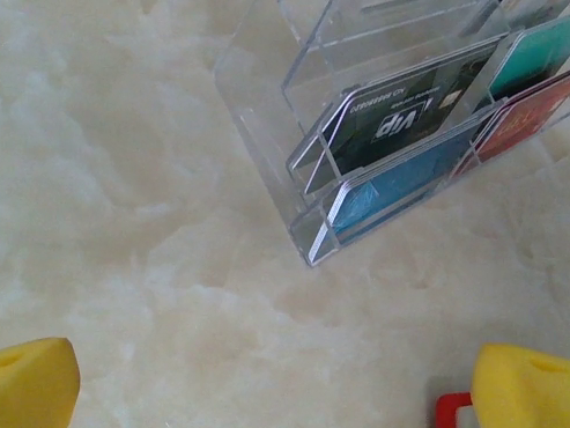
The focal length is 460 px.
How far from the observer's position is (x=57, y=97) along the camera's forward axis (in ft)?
0.586

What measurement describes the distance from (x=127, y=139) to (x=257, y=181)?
0.059m

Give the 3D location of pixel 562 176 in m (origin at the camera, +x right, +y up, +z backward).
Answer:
(0.187, 0.025, -0.308)

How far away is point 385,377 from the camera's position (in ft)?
0.711

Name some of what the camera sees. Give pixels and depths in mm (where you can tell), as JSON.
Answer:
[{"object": "clear tiered rack", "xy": [290, 32]}, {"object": "credit cards", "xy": [395, 131], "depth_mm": 189}]

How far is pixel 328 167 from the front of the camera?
0.172 metres

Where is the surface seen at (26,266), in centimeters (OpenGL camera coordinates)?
(-9.4, -1.9, -16.2)

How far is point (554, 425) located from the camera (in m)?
0.071

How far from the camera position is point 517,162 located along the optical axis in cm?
29.1

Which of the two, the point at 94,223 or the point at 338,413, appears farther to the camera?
the point at 338,413

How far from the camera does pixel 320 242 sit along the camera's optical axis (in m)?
0.199

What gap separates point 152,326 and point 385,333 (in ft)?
0.363

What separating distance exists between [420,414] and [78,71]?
0.219 metres

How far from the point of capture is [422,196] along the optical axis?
0.234 metres

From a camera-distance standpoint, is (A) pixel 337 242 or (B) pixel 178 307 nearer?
(B) pixel 178 307

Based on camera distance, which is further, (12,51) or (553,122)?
(553,122)

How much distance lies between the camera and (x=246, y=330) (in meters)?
0.193
